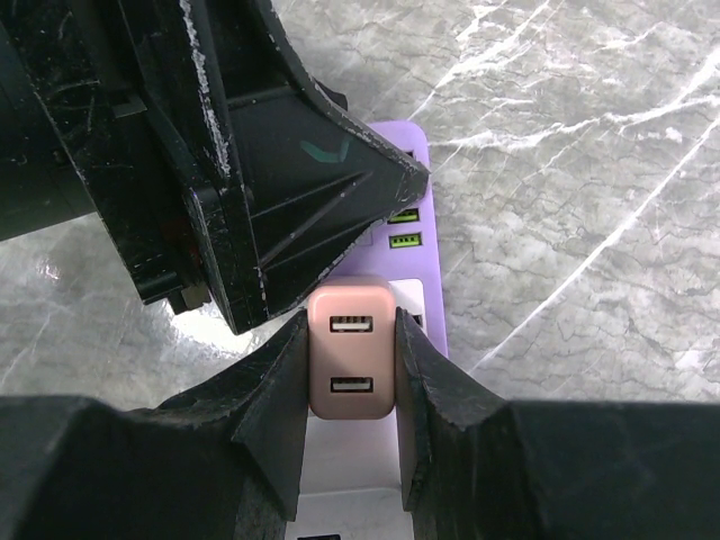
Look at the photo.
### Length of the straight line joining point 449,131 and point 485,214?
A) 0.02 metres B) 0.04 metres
B

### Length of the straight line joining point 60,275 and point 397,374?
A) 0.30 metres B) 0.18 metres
B

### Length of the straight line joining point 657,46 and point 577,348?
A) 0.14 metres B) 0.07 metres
A

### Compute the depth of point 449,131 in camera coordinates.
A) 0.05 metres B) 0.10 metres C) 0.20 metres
C

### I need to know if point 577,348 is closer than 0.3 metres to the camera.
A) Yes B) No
A

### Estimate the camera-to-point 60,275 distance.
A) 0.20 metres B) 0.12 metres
A

